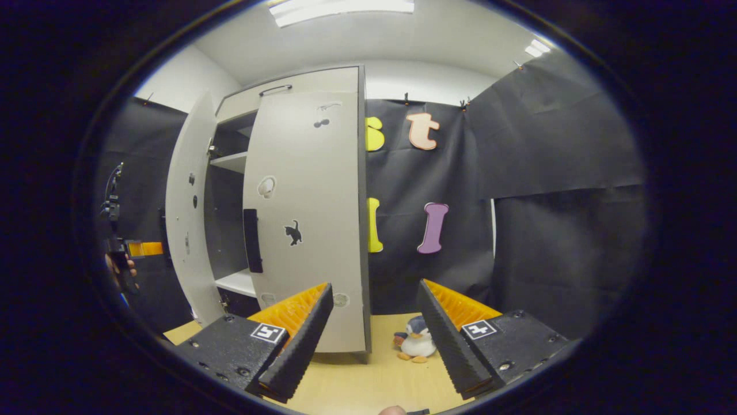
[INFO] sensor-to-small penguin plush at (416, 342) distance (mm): 452
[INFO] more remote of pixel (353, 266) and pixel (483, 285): pixel (483, 285)
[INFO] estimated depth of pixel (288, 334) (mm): 68
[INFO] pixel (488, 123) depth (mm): 702
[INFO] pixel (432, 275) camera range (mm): 920
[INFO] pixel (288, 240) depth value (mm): 378
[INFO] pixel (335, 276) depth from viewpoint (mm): 392
